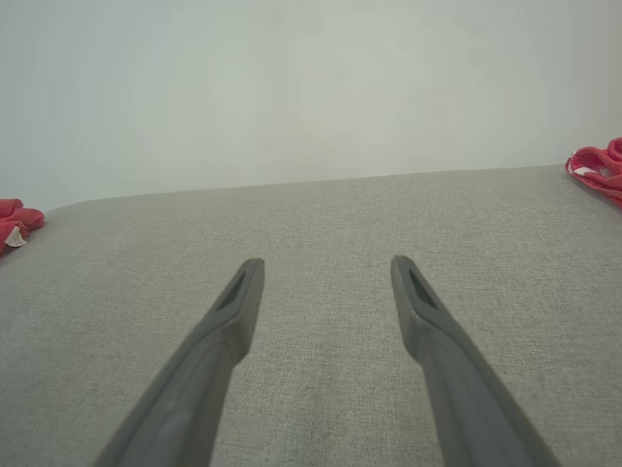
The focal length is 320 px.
### Estimate the distance that separates pixel (120, 311) and pixel (45, 65). In mm, please.
Approximately 695 mm.

### What's the depth of pixel (100, 365) in this frame (mm)?
It's about 223 mm away.

### Please compare pixel (194, 353) and pixel (120, 311) and say which is nearer to the camera.
I'd say pixel (194, 353).

